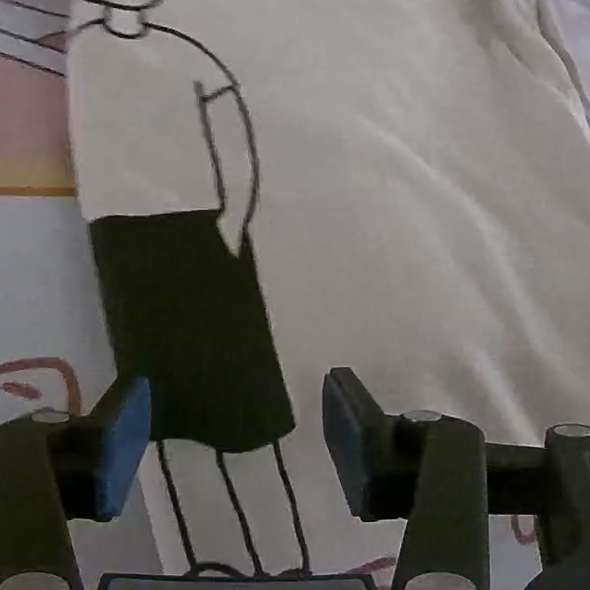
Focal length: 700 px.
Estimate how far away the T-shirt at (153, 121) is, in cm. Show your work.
True size ~ 4.4 cm
Edge pixels: (71, 121), (206, 121)
Apparent size = 206 - 71 = 135 px
Depth = focal length * true size / apparent size = 700 * 4.4 / 135 = 22.8 cm
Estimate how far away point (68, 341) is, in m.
0.18
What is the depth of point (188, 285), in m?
0.20
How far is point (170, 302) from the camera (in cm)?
19.3
